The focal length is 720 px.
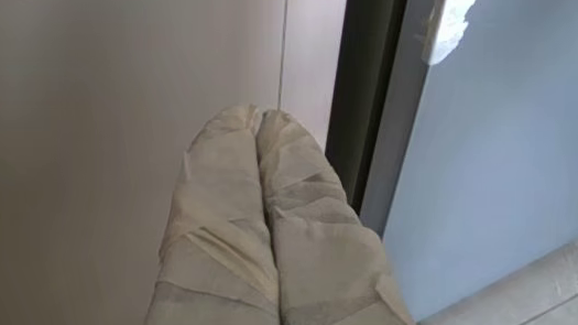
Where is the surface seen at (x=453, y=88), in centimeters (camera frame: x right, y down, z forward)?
(15.0, -6.9, 69.9)

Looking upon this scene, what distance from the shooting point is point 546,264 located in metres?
1.238

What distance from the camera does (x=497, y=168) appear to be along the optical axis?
34.39 inches

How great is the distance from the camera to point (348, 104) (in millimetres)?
779

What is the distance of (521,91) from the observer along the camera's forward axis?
2.544ft

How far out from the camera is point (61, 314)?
712 mm

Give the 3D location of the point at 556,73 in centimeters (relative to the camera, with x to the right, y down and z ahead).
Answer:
(27.3, -9.2, 78.7)

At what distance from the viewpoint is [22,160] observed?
53.6 centimetres

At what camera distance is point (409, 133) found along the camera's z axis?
71.5cm

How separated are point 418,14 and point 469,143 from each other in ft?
0.674

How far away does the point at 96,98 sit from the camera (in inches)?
21.43

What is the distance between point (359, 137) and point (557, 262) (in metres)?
0.610

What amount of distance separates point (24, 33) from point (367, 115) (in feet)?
1.295

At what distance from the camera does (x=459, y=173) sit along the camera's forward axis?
2.719 feet

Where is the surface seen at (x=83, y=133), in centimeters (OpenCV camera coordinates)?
(-16.7, -2.3, 56.1)
